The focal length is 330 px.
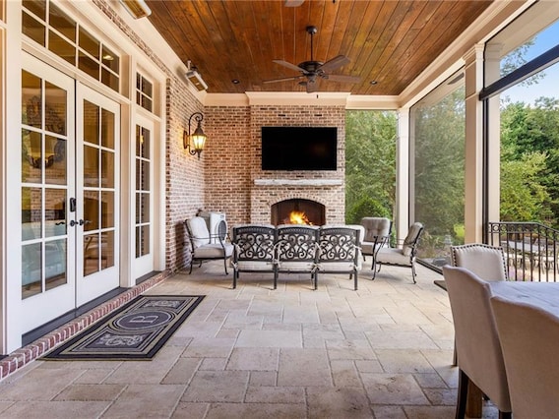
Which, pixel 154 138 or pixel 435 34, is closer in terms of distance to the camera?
pixel 435 34

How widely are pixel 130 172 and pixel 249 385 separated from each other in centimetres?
293

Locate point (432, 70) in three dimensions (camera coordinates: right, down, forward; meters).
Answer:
(2.52, -2.29, 5.29)

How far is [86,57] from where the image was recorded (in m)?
3.30

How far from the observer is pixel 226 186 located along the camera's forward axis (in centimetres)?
713

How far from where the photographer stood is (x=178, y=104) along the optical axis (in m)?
5.59

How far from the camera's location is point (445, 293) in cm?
420

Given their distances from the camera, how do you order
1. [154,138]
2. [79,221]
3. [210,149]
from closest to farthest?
1. [79,221]
2. [154,138]
3. [210,149]

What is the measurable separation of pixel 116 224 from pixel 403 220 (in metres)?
5.55

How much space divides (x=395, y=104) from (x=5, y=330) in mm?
7159

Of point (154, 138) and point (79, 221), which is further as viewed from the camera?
point (154, 138)

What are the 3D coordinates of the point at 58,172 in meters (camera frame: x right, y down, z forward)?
(-1.91, -0.32, 2.93)

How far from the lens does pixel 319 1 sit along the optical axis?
11.5ft

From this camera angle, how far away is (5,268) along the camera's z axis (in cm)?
228

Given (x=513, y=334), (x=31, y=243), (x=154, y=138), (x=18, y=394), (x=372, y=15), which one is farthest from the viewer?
(x=154, y=138)

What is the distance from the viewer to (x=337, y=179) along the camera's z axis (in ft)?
22.4

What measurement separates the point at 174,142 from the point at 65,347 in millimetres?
3532

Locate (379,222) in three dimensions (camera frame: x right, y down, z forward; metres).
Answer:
(1.95, 0.26, 6.28)

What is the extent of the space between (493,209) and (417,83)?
3.00 metres

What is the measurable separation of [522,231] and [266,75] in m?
4.56

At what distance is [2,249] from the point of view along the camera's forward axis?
2268mm

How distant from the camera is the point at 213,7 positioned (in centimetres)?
365

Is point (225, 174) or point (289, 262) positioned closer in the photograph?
point (289, 262)
